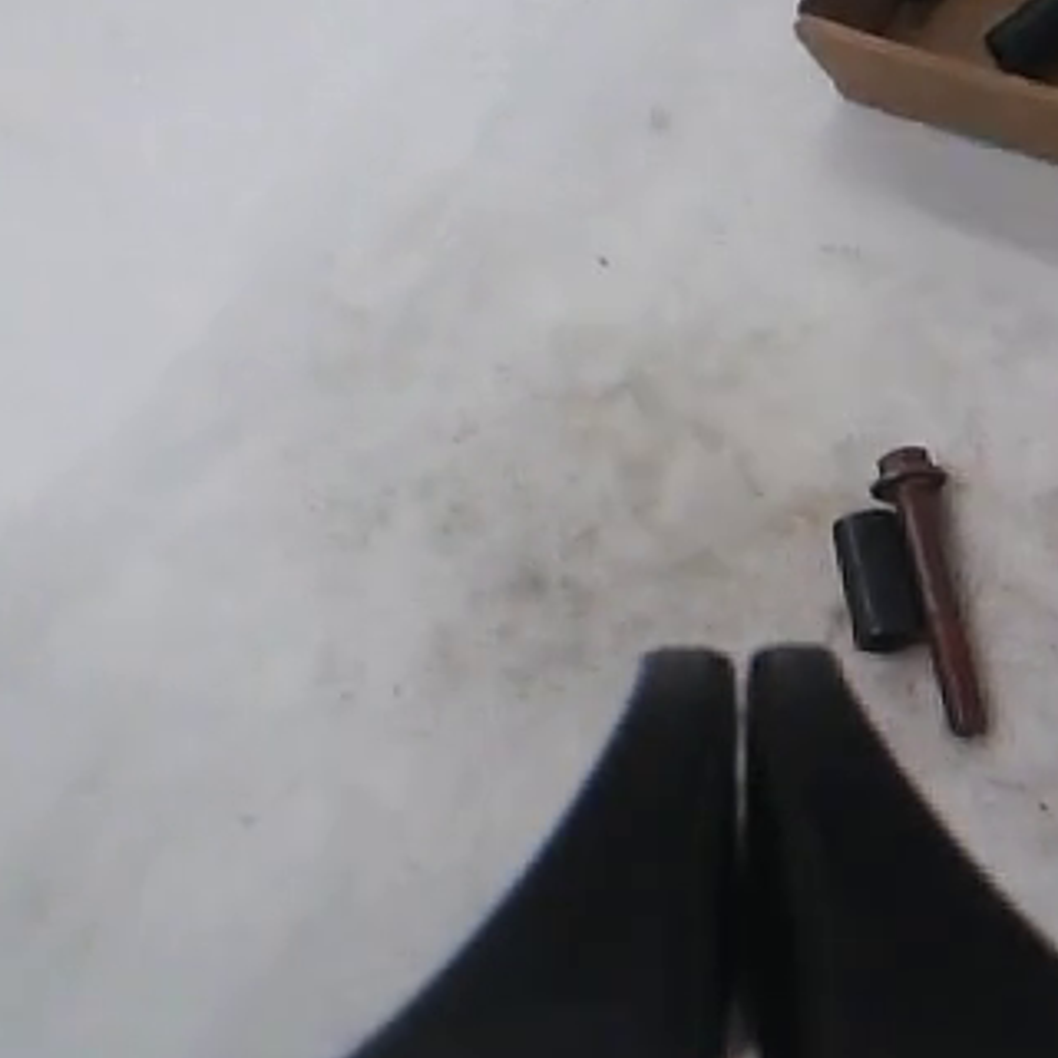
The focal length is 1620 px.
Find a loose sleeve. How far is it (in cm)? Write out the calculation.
Pixel: (871, 580)
Edge pixels: (863, 509), (895, 651)
Apparent span = sqrt((895 - 863)**2 + (651 - 509)**2) = 146 px
True span ~ 3.7 cm
Depth = focal length * true span / apparent span = 1620 * 3.7 / 146 = 41.1 cm
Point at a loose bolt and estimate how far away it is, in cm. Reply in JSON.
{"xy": [937, 603], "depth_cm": 40.8}
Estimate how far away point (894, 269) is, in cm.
47.3
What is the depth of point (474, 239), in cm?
54.2
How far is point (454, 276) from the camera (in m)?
0.537
